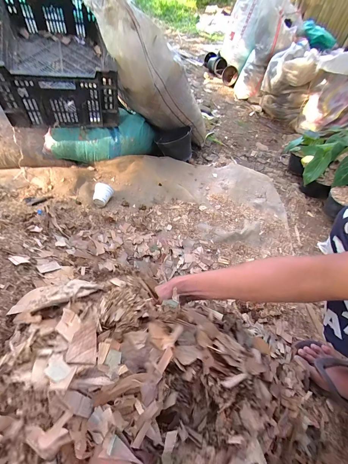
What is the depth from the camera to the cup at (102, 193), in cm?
88.5
